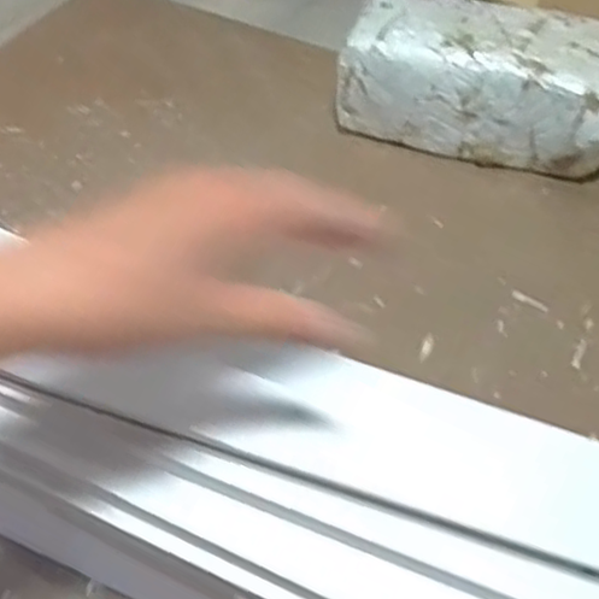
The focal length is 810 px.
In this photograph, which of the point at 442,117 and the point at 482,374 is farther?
the point at 442,117

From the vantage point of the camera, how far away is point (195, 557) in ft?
1.362

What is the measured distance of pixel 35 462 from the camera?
40.9 cm

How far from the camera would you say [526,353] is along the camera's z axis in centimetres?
61.3

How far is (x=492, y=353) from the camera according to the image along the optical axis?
613 mm

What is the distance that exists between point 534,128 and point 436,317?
204mm

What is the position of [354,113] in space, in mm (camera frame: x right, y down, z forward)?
(52, -173, 765)

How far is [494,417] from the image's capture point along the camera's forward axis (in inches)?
14.66

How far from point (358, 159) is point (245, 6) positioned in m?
0.331

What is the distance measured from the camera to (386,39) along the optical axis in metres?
0.702

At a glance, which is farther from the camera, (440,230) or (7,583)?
(440,230)

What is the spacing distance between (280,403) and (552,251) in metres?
0.394

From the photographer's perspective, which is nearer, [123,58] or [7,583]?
[7,583]

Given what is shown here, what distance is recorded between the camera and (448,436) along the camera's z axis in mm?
366

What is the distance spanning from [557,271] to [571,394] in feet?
0.409

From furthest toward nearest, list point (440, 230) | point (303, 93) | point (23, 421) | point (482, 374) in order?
point (303, 93)
point (440, 230)
point (482, 374)
point (23, 421)

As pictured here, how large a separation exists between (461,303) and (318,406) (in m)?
0.305

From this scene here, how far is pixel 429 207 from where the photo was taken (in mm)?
722

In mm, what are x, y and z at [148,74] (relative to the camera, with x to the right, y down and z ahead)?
(-155, -232, 840)

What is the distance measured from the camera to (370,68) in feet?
2.350

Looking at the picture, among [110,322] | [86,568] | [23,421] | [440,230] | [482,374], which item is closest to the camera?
[110,322]

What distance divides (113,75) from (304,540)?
1.927 ft

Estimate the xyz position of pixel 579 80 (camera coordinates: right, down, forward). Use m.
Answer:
(0.228, -0.179, 0.670)
